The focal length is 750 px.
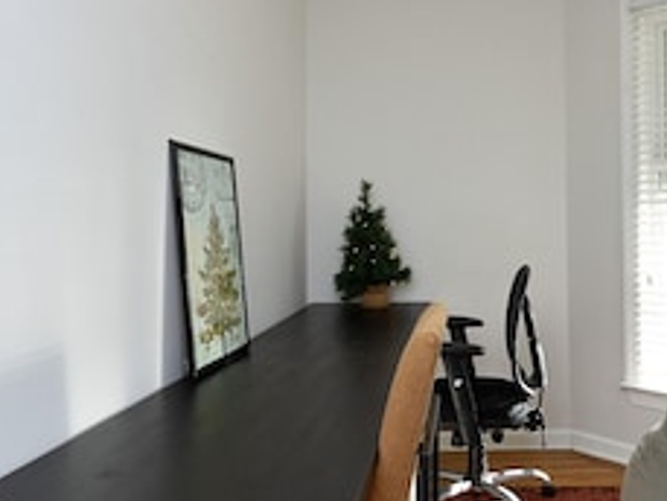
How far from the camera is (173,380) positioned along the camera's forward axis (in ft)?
7.00

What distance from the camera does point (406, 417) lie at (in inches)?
50.0

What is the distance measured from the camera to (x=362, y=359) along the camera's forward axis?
229cm

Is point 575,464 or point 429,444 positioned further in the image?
point 575,464

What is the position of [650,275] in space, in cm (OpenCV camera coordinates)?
(160, 12, 356)

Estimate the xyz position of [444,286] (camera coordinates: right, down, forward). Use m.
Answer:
(0.63, 0.19, 4.04)

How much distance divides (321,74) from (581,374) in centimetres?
210

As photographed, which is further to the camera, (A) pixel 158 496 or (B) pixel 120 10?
(B) pixel 120 10

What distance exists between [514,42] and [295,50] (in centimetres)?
117

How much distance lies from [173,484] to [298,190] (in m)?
2.66

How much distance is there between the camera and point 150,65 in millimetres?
1941

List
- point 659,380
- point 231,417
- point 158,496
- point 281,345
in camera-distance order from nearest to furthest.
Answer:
1. point 158,496
2. point 231,417
3. point 281,345
4. point 659,380

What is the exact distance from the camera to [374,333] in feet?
9.36

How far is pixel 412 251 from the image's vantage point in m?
4.03

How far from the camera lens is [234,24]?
2677 millimetres

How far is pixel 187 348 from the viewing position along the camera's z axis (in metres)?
2.17

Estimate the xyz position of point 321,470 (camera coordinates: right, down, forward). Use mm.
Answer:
(-5, 353, 1280)

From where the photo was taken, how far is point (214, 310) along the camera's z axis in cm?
229

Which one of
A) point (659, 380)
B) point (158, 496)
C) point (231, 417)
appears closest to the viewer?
point (158, 496)

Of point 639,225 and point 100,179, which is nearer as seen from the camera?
point 100,179

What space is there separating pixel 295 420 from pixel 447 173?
2.58m

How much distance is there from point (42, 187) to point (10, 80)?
209mm

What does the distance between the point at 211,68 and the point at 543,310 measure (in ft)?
7.64
